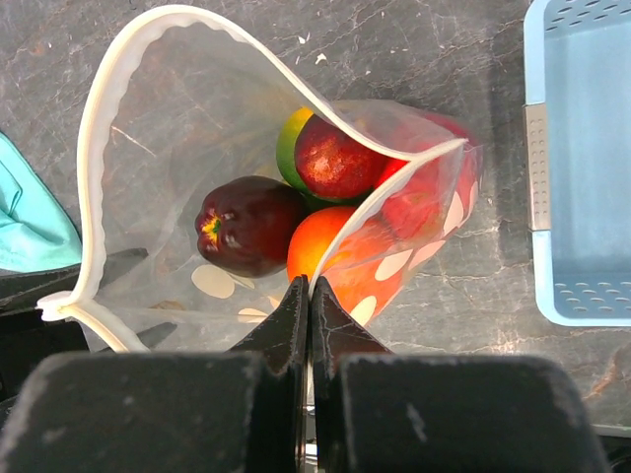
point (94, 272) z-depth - 18 cm
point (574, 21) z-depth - 27 cm
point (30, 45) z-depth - 45 cm
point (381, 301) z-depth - 20 cm
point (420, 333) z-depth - 37 cm
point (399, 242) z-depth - 19 cm
